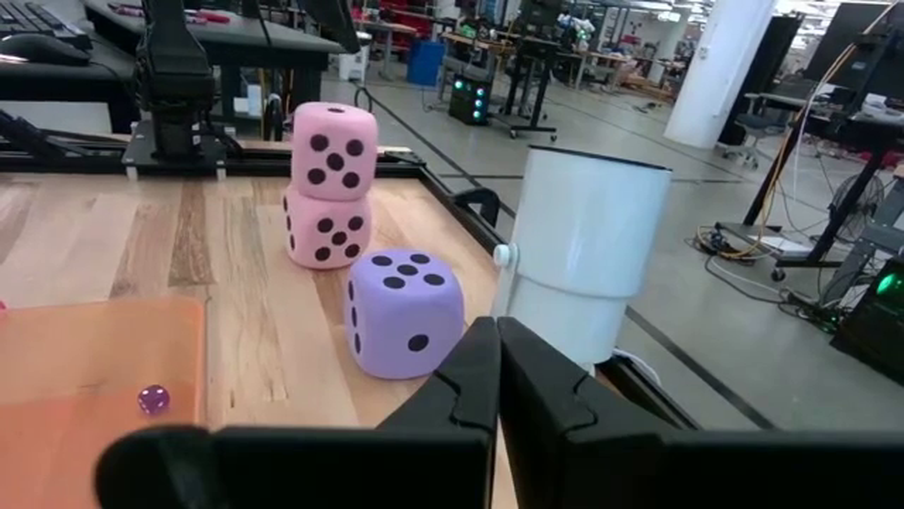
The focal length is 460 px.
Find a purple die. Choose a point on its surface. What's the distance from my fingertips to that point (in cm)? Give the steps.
Where the fingertips would meet: at (497, 333), depth ≈ 10.9 cm
Purple die: at (403, 296), depth ≈ 33.8 cm
Forward = object depth − fingertip depth = 33.8 − 10.9 = 22.9 cm
Right of the fingertips ≈ -4.7 cm
Down from the fingertips ≈ 1.1 cm
Total distance = √(forward² + right² + down²) = √(22.9² + (-4.7)² + 1.1²) = 23.4 cm
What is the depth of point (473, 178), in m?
3.407
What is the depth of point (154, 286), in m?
0.423
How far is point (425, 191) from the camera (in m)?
0.756
